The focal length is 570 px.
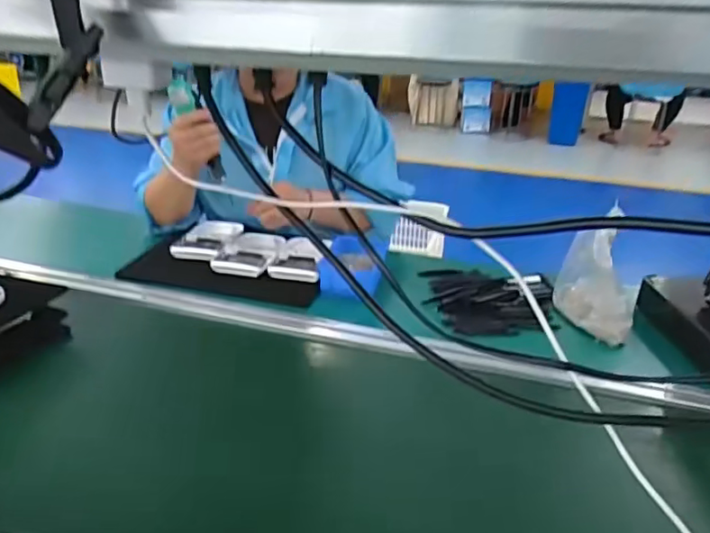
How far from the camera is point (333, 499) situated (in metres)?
0.750

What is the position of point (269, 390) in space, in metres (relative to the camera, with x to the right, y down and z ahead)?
(-0.121, 0.176, 0.805)

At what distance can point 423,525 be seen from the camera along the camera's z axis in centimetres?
70.1

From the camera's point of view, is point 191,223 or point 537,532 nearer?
point 537,532

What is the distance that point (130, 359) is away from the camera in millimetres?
766

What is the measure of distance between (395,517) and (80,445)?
1.292ft

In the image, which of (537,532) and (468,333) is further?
(468,333)

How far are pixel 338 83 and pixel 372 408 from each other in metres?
0.622

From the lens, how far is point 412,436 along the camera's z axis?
0.739 meters

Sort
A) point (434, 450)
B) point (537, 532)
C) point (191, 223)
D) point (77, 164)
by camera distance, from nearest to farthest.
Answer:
point (537, 532) → point (434, 450) → point (77, 164) → point (191, 223)

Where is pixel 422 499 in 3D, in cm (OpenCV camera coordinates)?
(8.4, 29.2, 71.2)

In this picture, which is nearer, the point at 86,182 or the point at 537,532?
the point at 537,532

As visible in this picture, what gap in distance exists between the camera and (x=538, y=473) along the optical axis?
2.094ft

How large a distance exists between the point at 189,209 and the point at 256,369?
0.441 meters

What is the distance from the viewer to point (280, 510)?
2.443 feet

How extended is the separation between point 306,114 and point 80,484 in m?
0.716

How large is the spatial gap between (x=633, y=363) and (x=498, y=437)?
10.13 inches

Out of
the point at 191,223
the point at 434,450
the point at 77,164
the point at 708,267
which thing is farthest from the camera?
the point at 191,223

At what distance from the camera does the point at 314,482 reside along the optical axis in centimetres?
75.9

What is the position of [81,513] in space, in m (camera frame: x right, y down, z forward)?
(-0.310, 0.280, 0.644)

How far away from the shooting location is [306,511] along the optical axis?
0.749m

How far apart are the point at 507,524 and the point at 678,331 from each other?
0.418 meters

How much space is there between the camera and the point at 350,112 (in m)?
1.066
